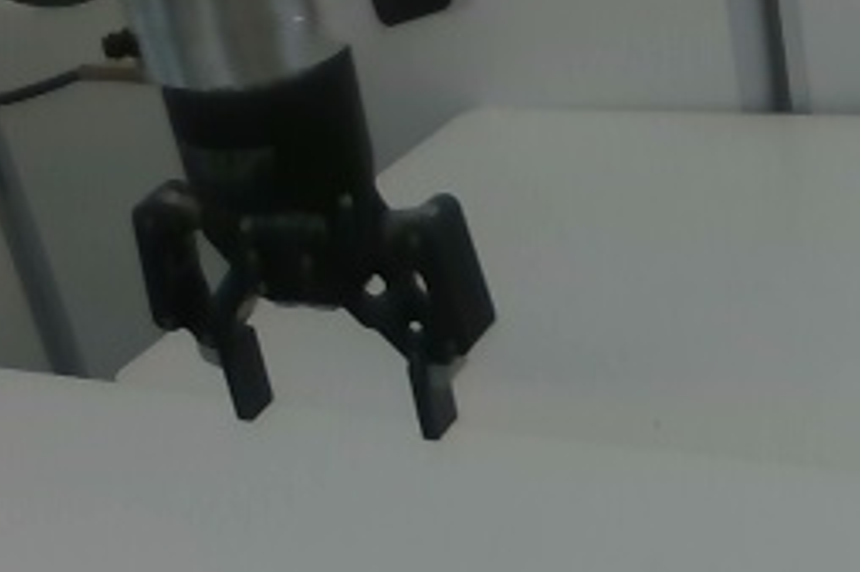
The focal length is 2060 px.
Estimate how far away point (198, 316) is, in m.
0.875
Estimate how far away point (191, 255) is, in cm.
87.0
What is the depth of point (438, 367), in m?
0.839
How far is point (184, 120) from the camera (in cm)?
77.8
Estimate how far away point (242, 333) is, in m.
0.884
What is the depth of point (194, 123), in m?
0.776
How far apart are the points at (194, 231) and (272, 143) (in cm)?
9.1
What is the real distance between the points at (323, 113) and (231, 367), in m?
0.144
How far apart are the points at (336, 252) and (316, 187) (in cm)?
3.6
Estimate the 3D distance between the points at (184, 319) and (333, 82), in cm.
14.5
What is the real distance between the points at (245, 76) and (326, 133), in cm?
4.3
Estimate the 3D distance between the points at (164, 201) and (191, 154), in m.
0.066
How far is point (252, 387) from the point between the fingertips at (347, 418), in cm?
4.5
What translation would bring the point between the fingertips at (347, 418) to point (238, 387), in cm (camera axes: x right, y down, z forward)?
-4.7, -1.3, -0.1
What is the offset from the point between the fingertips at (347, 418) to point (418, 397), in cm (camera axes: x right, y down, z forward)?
3.4, -0.6, -3.8
